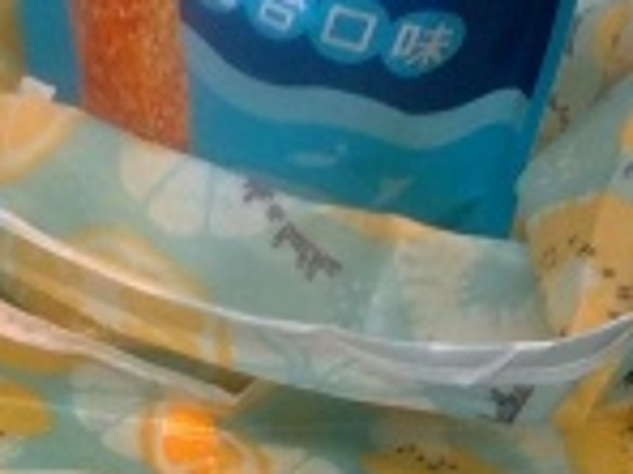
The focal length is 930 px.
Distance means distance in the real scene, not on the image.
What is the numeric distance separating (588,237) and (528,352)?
1.34 inches

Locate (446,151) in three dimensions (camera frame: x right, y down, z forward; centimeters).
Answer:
(2.8, -1.9, 20.8)

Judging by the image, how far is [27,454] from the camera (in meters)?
0.205

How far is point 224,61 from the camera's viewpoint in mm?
201

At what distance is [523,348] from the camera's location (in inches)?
5.65

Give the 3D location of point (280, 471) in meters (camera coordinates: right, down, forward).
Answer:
(-0.008, 0.051, 0.207)

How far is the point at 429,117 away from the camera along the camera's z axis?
0.649ft

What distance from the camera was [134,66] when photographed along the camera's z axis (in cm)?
22.0

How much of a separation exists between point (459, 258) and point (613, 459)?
7.3 centimetres

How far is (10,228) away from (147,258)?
0.087ft

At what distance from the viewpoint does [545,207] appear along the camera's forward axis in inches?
7.23

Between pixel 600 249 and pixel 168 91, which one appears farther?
pixel 168 91

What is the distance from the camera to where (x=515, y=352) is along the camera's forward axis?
0.472ft

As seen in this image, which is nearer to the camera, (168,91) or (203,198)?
(203,198)

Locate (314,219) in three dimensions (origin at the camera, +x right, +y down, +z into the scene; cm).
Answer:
(-0.1, -0.3, 17.3)

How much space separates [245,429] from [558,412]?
0.082 metres

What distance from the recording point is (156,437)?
21.4cm

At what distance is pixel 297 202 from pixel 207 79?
0.158ft

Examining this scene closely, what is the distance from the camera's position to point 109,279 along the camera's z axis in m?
0.164
